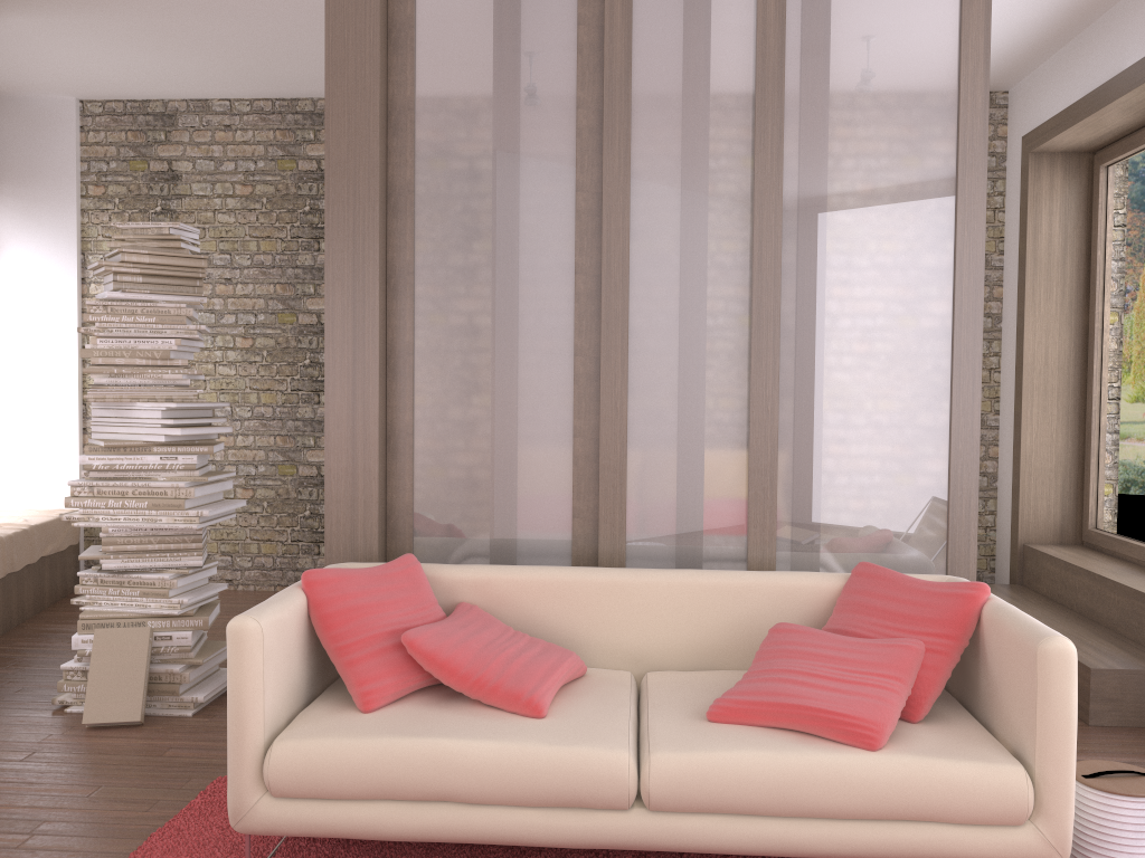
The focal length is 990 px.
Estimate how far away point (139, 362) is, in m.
4.347
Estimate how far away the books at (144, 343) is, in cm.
436.2
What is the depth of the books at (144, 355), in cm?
436.3
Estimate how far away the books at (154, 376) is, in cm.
437.3
